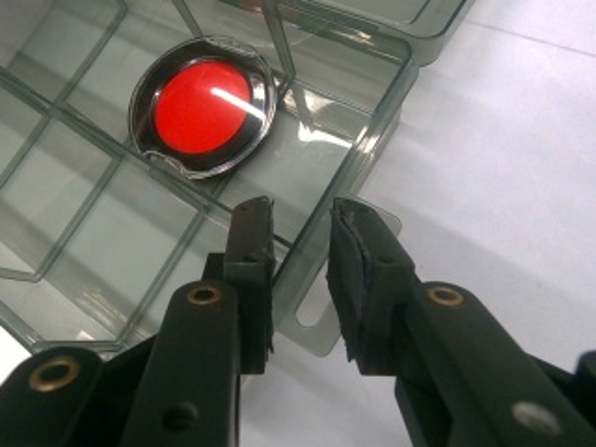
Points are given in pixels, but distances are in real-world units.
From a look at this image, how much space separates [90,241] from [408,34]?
0.454 feet

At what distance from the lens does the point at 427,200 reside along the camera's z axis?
0.14 metres

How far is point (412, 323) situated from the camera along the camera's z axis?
7.0 cm

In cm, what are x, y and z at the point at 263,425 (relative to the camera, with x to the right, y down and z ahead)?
(-1.2, 6.7, 13.3)

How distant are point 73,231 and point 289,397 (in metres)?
0.11

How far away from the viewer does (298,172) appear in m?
0.15

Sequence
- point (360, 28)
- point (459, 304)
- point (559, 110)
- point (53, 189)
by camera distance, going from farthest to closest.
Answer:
point (53, 189)
point (559, 110)
point (360, 28)
point (459, 304)

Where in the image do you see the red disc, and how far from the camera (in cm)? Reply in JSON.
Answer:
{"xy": [203, 107], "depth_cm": 15.5}

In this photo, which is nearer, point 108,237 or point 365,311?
point 365,311

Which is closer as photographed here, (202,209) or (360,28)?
(360,28)

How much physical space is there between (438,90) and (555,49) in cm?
4.1

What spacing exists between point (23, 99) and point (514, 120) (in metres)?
0.21

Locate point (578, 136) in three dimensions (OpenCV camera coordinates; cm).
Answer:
(9.2, -2.8, 13.9)

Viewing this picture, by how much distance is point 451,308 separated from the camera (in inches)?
2.75

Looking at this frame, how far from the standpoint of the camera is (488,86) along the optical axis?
148mm

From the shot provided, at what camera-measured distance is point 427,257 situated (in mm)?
137

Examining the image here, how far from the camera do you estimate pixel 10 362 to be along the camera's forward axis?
155 mm

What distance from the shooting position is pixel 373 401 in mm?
129
